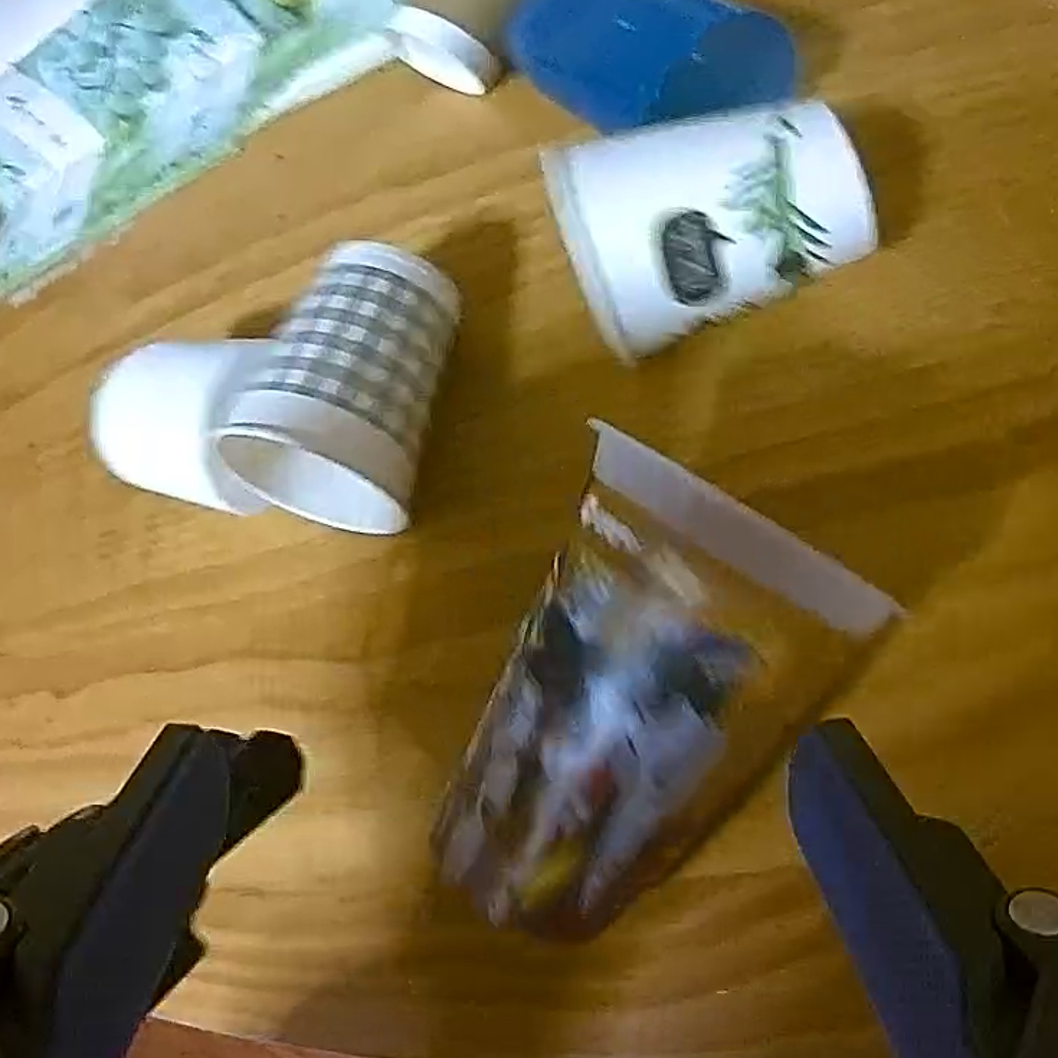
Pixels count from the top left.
- the printed cup at (326, 425) longest visible dimension (inches): 4
- camera-to-plain white cup at (157, 406) distance (inches): 12
- the printed cup at (326, 425) range from camera (inches): 11
